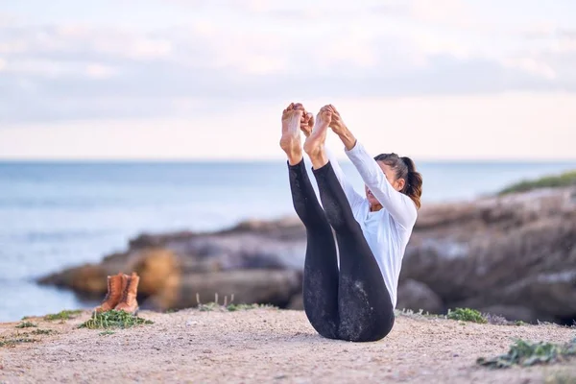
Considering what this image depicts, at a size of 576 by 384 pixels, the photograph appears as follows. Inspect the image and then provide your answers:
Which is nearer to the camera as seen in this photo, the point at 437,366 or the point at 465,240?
the point at 437,366

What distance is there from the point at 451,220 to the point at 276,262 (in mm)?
5425

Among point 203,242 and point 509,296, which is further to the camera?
point 203,242

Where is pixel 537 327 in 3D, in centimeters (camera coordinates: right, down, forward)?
(293, 160, 934)

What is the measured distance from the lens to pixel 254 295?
1962cm

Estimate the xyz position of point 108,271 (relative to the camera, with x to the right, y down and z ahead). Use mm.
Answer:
(-5370, 2375, 23828)

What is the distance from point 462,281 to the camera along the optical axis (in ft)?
63.5

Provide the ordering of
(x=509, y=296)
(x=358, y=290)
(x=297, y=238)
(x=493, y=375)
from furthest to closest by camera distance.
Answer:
(x=297, y=238) → (x=509, y=296) → (x=358, y=290) → (x=493, y=375)

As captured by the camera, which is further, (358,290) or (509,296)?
(509,296)

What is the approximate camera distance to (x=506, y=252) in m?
19.8

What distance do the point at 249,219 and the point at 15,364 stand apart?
2047 centimetres

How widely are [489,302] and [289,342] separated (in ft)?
38.9

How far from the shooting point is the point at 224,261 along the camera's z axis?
22.3 metres

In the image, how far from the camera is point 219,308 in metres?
10.8

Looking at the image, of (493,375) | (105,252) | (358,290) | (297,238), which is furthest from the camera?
(105,252)

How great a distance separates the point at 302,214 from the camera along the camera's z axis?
23.0ft

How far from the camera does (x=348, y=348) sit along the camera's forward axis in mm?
7023

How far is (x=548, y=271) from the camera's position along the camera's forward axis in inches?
726

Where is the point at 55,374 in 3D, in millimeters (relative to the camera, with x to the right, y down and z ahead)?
(-1962, 1541, 6695)

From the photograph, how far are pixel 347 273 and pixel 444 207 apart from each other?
18183 mm

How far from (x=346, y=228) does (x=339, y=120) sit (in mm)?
936

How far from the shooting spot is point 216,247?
23594 millimetres

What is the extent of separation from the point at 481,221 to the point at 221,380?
685 inches
